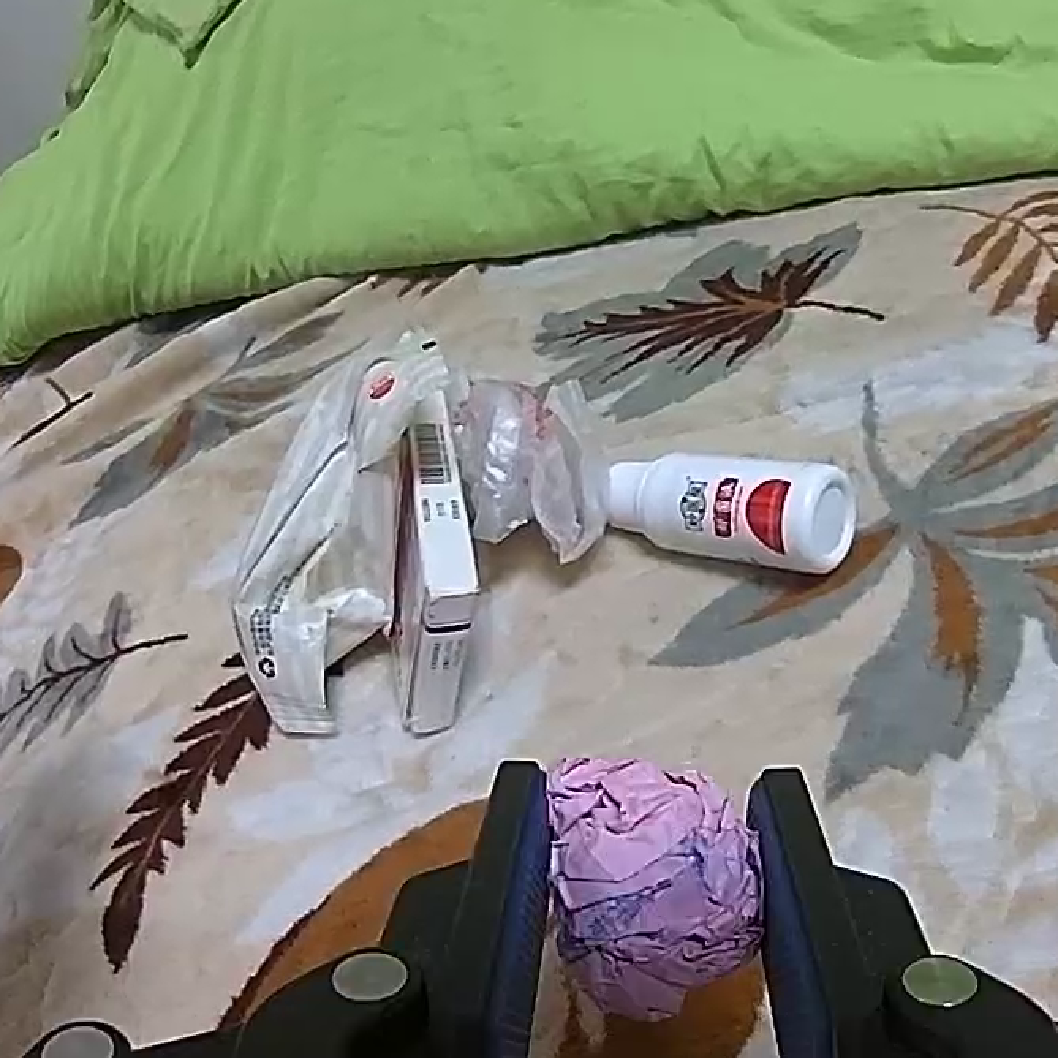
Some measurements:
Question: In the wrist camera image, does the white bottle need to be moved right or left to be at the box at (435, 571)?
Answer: left

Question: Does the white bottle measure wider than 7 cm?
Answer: no

